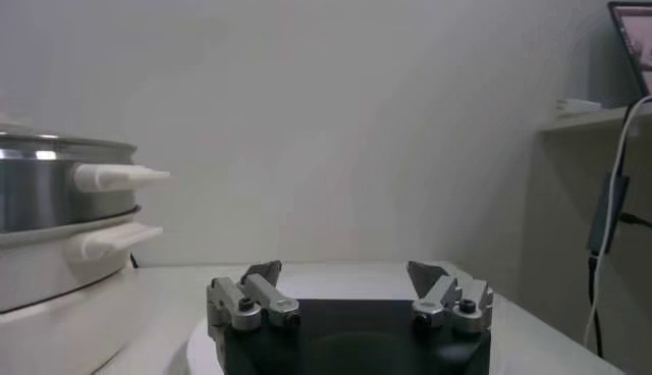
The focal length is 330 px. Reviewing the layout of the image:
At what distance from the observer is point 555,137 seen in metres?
0.752

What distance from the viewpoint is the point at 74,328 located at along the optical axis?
28.5 cm

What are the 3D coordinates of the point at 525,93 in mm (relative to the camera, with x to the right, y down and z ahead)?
(433, -212, 734)

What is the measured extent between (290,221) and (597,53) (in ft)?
2.569

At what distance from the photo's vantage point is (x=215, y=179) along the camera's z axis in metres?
0.666

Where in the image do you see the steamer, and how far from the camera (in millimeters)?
[51, 195], 263 millimeters

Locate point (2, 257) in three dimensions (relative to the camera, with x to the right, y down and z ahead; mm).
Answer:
(-238, 50, 241)

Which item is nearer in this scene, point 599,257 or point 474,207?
point 599,257

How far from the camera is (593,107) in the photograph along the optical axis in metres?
0.695

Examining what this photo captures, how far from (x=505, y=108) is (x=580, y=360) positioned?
1.787 feet

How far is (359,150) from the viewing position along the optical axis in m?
0.696

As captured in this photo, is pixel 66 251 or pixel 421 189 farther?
pixel 421 189

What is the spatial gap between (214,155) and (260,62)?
204 mm

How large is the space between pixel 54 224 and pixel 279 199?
1.428 feet

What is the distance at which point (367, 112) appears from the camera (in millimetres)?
691

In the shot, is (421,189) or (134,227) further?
(421,189)

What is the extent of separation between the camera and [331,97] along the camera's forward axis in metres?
0.680

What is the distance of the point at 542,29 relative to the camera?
725mm
